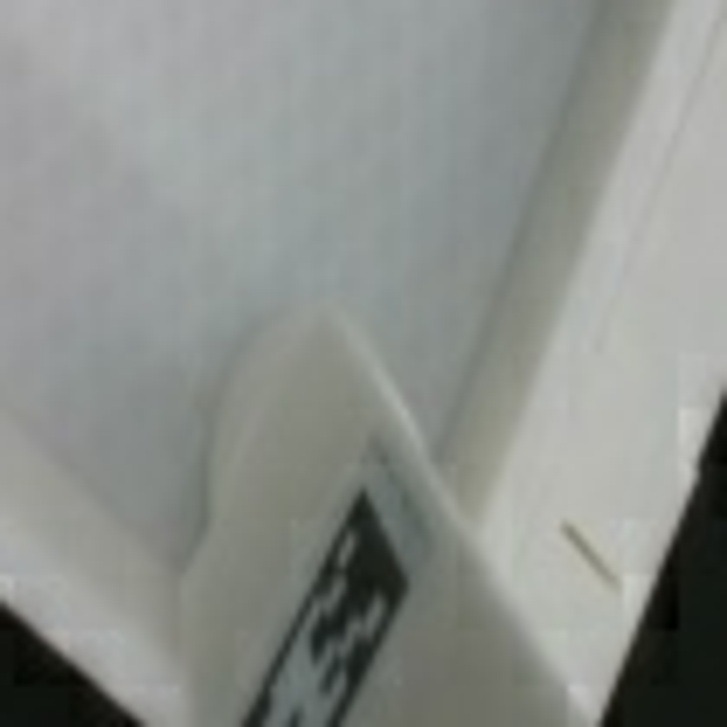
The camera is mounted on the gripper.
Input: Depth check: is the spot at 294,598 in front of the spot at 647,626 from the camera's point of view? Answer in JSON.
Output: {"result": true}
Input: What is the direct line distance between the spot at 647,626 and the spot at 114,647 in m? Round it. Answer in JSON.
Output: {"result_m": 0.10}
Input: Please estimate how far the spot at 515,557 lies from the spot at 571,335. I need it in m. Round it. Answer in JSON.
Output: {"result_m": 0.02}
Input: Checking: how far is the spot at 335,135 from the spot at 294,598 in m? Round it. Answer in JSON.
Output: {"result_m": 0.07}
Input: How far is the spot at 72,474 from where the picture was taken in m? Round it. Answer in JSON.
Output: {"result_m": 0.18}
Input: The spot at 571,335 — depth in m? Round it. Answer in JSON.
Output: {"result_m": 0.16}
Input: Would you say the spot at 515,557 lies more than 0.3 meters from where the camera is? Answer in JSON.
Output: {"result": false}
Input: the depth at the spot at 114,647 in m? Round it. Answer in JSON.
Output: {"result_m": 0.16}
